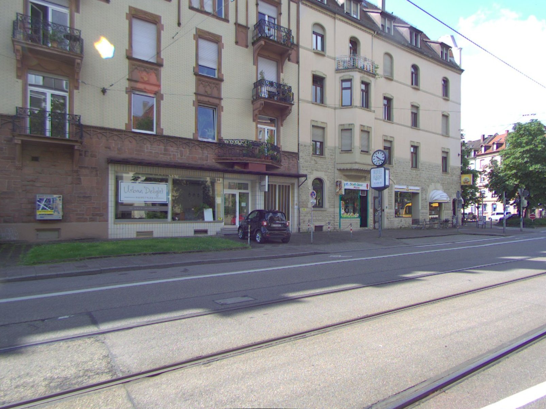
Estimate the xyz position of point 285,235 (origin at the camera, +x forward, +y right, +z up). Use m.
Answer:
(16.38, 0.62, -1.47)

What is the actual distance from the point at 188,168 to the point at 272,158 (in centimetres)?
518

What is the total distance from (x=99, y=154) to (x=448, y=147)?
31308 mm

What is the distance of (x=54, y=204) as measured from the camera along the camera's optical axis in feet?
46.1

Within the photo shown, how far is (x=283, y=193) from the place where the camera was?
21862 mm

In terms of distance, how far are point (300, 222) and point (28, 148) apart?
1519 centimetres

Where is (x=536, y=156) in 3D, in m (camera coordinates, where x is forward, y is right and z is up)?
(43.71, 33.48, 5.87)

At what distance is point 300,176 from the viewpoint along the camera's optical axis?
73.5 feet

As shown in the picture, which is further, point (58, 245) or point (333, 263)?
point (58, 245)

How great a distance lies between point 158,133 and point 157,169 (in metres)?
1.76

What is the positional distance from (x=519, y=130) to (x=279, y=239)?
44418mm

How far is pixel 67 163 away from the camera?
14.7m

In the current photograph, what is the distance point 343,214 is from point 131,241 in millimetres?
15937

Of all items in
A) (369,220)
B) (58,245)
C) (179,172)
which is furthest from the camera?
(369,220)

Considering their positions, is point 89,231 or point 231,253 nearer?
point 231,253

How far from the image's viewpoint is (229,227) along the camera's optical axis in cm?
1870

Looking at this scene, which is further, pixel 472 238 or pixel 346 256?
pixel 472 238

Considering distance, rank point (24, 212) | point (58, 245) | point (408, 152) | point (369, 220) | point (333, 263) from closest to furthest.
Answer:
point (333, 263) → point (58, 245) → point (24, 212) → point (369, 220) → point (408, 152)

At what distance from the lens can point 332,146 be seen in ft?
79.3

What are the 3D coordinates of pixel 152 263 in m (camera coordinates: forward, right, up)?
(9.73, -3.55, -1.66)

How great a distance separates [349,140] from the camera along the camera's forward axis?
24.1m

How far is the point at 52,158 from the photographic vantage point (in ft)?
47.1

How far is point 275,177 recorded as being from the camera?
21277 millimetres
